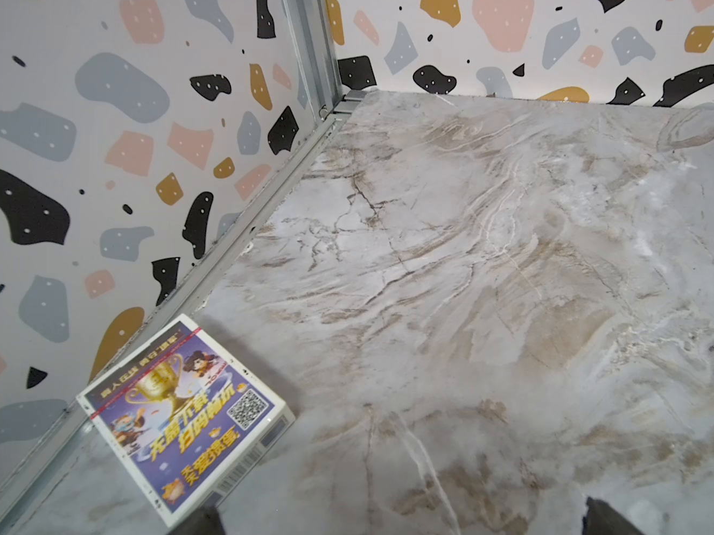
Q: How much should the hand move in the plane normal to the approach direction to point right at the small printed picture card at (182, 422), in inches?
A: It's 3.9 in to the left and 1.1 in down in the gripper's frame.
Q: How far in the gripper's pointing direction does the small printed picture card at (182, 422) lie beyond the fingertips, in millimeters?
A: About 65 mm along the axis.
